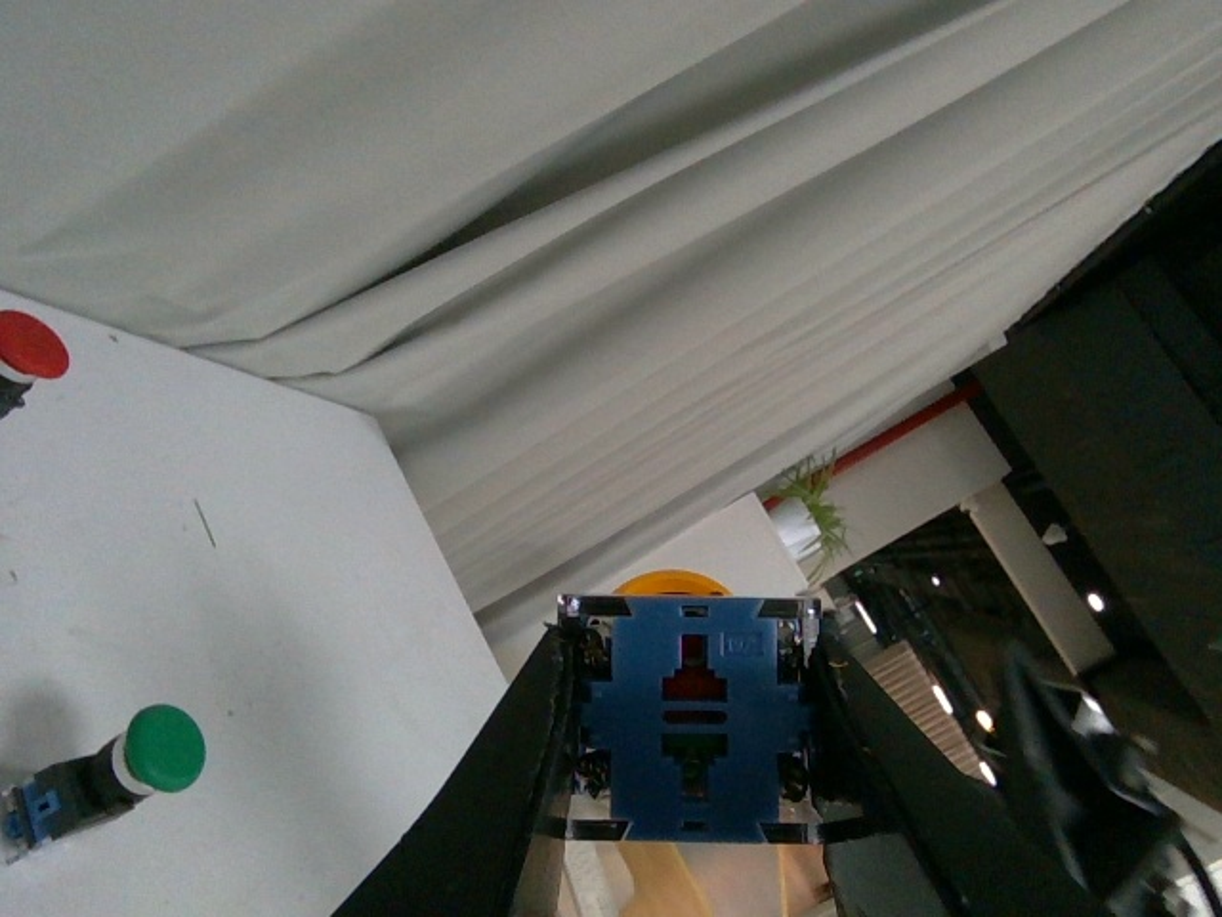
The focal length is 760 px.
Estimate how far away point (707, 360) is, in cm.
106.4
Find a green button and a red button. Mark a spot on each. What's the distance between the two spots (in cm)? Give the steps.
Green button: pixel (163, 746), depth ≈ 32.2 cm
Red button: pixel (31, 348), depth ≈ 36.7 cm
Offset across the image ≈ 19.9 cm
Depth offset = 36.7 − 32.2 = 4.5 cm
Distance = √(offset across the image² + depth offset²) = √(19.9² + 4.5²) = 20.4 cm
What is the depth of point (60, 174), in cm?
39.8
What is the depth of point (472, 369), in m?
0.875
